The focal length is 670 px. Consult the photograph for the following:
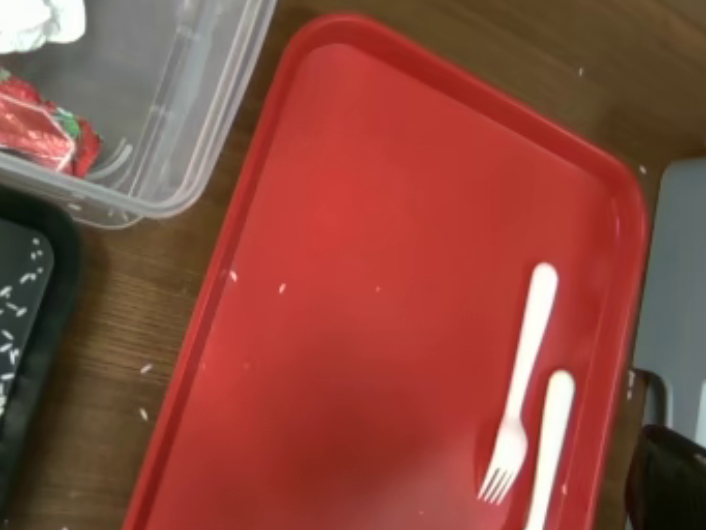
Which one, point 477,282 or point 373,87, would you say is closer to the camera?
point 373,87

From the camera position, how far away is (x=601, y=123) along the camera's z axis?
0.50 meters

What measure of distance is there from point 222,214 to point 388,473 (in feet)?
0.59

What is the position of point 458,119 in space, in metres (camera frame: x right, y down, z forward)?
(0.067, -0.095, 0.434)

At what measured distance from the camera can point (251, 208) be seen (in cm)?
36.7

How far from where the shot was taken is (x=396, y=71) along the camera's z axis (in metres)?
0.41

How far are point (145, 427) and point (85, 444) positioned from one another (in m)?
0.03

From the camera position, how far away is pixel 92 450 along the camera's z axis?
1.072ft

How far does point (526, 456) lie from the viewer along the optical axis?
0.45 m

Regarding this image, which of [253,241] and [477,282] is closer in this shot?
[253,241]

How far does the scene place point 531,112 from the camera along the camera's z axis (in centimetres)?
45.0

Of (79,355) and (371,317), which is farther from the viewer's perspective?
(371,317)

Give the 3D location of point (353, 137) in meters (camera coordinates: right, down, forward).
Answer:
(-0.001, -0.076, 0.397)

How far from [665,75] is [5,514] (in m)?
0.54

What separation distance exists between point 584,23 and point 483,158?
14.8 centimetres

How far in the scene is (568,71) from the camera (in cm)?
48.7

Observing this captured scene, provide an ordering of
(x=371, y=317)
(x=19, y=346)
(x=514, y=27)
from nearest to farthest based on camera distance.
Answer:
(x=19, y=346), (x=371, y=317), (x=514, y=27)

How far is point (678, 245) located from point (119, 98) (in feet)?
1.31

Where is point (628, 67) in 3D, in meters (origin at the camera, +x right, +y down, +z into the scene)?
(0.208, -0.151, 0.516)

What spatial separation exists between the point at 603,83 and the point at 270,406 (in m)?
0.34

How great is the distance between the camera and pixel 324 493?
0.38 metres

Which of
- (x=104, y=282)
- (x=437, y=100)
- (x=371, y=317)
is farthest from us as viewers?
(x=437, y=100)

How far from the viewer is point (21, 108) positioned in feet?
0.98
